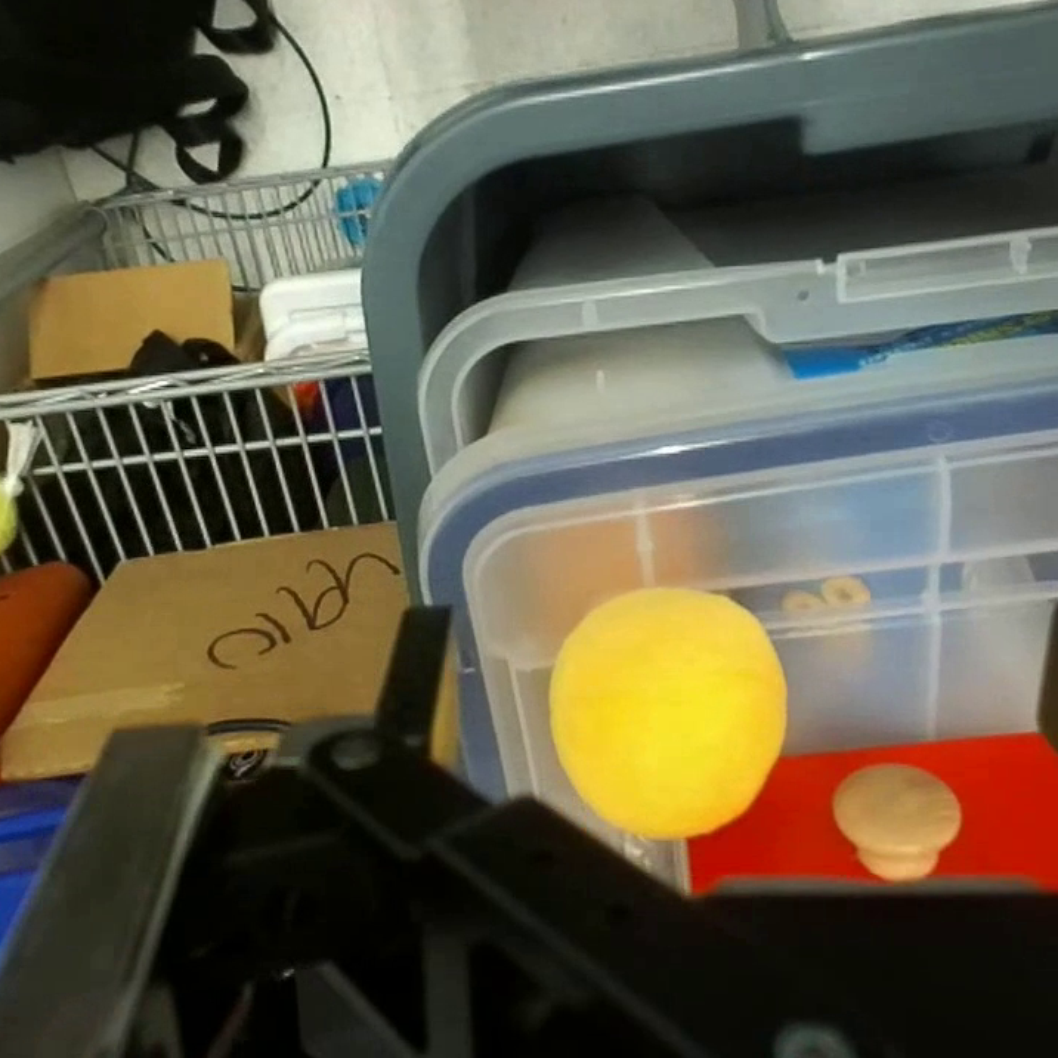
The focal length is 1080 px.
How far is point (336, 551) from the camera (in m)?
0.70
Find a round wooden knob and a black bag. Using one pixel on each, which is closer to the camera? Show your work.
Round wooden knob: at (899, 810), depth ≈ 29.9 cm
Black bag: at (48, 74), depth ≈ 97.6 cm
Compare the depths: 29.9 < 97.6
Closer: round wooden knob
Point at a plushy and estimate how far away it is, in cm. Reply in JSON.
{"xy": [667, 712], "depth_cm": 27.6}
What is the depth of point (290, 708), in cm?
55.5
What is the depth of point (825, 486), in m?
0.30
